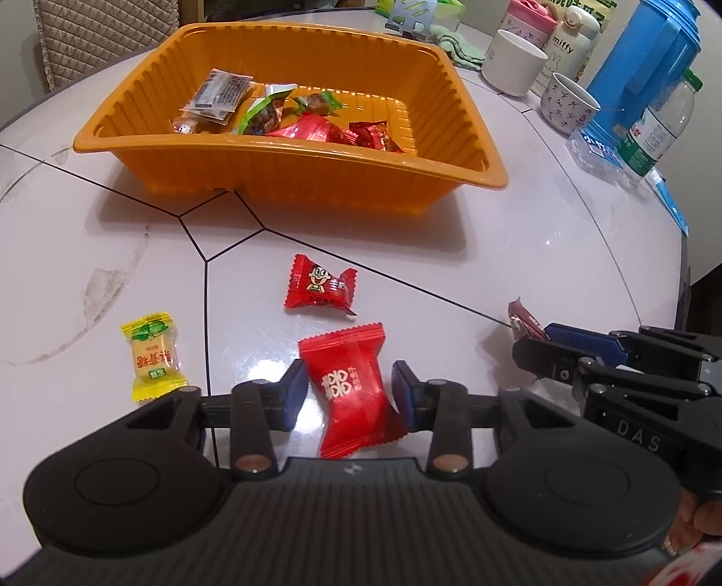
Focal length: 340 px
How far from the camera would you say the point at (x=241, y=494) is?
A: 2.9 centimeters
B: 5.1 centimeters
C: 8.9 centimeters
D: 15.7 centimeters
B
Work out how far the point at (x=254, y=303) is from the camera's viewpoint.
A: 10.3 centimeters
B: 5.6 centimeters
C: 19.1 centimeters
C
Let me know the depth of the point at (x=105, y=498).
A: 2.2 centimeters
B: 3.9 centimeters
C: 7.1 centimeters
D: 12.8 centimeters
B
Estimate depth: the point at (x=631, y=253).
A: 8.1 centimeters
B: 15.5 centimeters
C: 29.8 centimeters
C
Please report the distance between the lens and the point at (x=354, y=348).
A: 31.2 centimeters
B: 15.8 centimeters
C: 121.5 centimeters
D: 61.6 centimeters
B
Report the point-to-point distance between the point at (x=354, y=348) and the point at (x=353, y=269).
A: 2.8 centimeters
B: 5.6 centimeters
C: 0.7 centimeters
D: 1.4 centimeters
B
